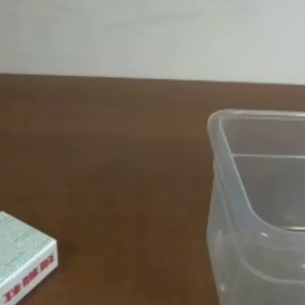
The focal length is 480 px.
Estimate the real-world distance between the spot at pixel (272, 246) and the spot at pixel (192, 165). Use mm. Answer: 230 mm
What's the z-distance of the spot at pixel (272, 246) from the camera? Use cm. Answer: 23.6 cm
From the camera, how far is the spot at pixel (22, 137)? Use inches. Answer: 19.0 in
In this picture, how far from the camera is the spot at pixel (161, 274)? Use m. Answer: 0.341 m
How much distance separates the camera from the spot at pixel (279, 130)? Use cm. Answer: 34.4 cm
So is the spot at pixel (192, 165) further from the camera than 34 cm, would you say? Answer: yes
